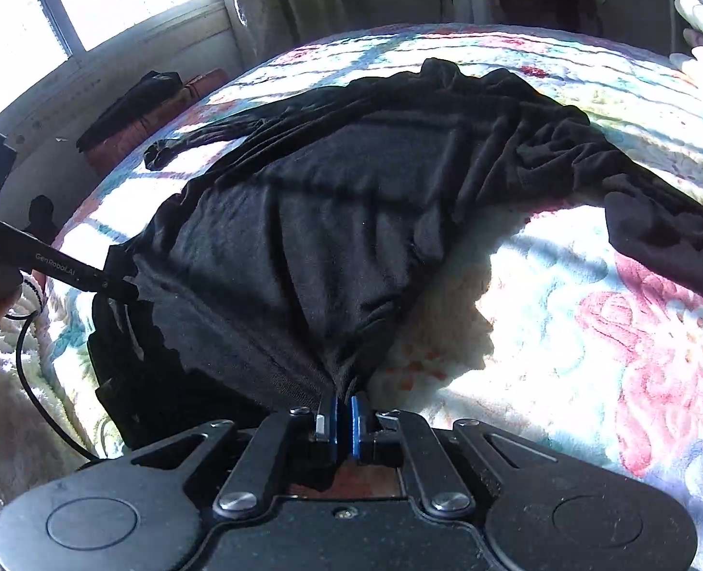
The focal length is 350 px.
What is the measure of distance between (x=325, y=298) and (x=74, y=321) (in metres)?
0.313

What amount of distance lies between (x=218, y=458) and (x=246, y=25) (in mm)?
1276

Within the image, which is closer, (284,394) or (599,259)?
(284,394)

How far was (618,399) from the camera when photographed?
14.1cm

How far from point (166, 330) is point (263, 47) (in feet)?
3.674

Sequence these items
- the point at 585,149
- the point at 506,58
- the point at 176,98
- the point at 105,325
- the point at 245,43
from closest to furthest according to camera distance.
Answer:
the point at 585,149 → the point at 105,325 → the point at 506,58 → the point at 176,98 → the point at 245,43

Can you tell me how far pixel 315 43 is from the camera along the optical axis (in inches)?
35.80

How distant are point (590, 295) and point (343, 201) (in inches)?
7.66

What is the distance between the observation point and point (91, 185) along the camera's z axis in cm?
87.9

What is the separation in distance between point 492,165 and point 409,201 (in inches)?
3.01

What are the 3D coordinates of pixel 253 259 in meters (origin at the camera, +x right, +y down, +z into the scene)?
(-0.075, -0.021, 0.270)

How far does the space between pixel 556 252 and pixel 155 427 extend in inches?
10.66

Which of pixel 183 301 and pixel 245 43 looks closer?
pixel 183 301

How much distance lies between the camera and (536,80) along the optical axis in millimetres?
381

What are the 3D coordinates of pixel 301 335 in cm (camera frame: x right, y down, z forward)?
(-2.9, 2.9, 21.0)

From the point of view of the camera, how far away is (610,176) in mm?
205

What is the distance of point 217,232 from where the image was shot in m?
0.316

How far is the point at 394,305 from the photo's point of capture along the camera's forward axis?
19.4cm

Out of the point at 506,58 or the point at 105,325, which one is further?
the point at 506,58

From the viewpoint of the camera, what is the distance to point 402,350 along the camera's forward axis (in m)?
0.196

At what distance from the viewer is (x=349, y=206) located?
27.9 cm

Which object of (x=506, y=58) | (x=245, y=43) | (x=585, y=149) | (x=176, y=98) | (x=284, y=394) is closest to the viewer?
(x=284, y=394)

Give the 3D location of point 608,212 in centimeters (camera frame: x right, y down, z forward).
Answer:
(18.1, -5.6, 20.4)
